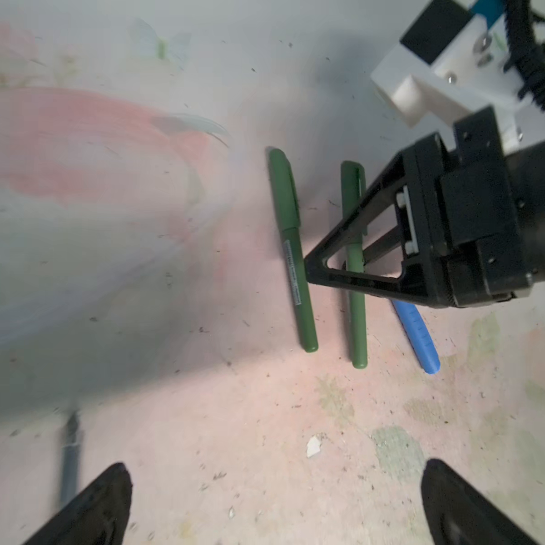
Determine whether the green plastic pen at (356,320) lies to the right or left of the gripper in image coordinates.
right

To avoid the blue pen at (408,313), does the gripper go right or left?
left

